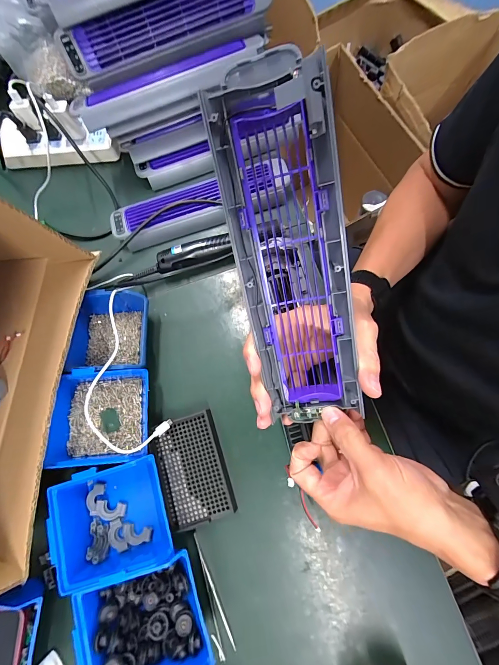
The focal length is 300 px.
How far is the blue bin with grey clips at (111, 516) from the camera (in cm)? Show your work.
Edges: (47, 539), (165, 510)
Physical span ~ 15.5 cm
Span in the image = sqrt((165 - 47)**2 + (539 - 510)**2) = 122 px
Depth = focal length * physical span / span in the image = 300 * 15.5 / 122 = 38.1 cm
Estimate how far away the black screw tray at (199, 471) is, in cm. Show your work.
Edges: (176, 420), (205, 523)
Physical span ~ 14.5 cm
Span in the image = sqrt((205 - 176)**2 + (523 - 420)**2) = 107 px
Depth = focal length * physical span / span in the image = 300 * 14.5 / 107 = 40.7 cm
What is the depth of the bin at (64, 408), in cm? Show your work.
Edges: (50, 422), (147, 422)
Physical span ~ 13.1 cm
Span in the image = 147 - 50 = 97 px
Depth = focal length * physical span / span in the image = 300 * 13.1 / 97 = 40.5 cm
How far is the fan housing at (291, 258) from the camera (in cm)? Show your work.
Edges: (260, 56), (312, 420)
Physical span ~ 29.5 cm
Span in the image = sqrt((312 - 260)**2 + (420 - 56)**2) = 368 px
Depth = focal length * physical span / span in the image = 300 * 29.5 / 368 = 24.0 cm
